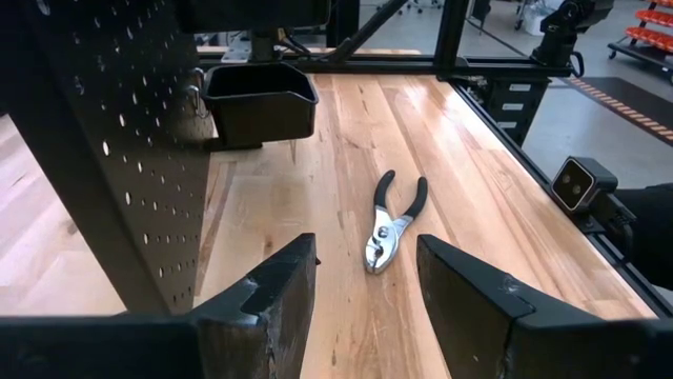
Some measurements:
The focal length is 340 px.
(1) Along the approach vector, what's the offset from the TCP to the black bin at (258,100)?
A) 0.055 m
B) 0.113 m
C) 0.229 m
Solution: C
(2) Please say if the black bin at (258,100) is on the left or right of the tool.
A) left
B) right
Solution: A
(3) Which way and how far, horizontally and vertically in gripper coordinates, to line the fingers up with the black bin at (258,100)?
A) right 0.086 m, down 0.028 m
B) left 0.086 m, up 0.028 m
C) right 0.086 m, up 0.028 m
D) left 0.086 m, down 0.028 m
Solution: B
